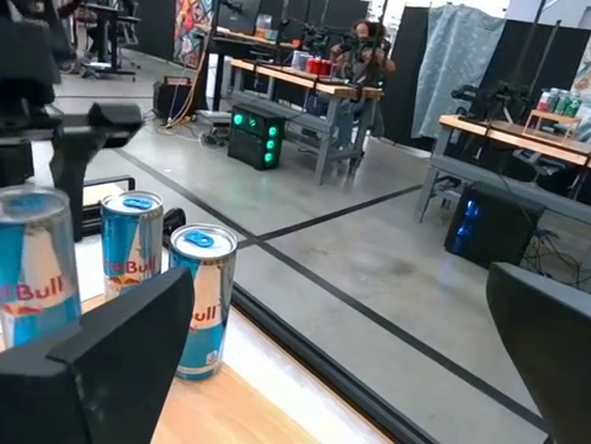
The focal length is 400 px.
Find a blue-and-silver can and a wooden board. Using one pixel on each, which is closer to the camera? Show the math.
Blue-and-silver can: pixel (203, 242), depth ≈ 32.1 cm
Wooden board: pixel (285, 74), depth ≈ 350.3 cm
Compare the depths: 32.1 < 350.3
Answer: blue-and-silver can
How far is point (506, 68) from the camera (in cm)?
408.1
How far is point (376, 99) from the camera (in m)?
3.824
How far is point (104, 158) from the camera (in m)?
3.251
